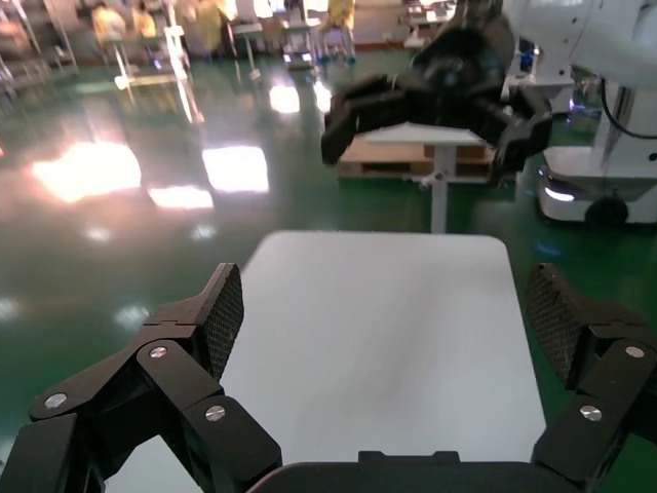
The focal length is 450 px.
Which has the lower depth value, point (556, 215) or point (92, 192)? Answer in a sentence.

Point (556, 215) and point (92, 192) differ in depth, and the closer of them is point (556, 215).

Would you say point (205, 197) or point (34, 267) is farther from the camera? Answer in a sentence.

Checking point (205, 197) against point (34, 267), the farther from the camera turns out to be point (205, 197).

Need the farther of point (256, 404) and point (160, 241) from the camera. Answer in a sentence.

Comparing point (160, 241) and point (256, 404), the more distant object is point (160, 241).

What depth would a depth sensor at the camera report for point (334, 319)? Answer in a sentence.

Relative to the camera, point (334, 319) sits at a depth of 0.72 metres.

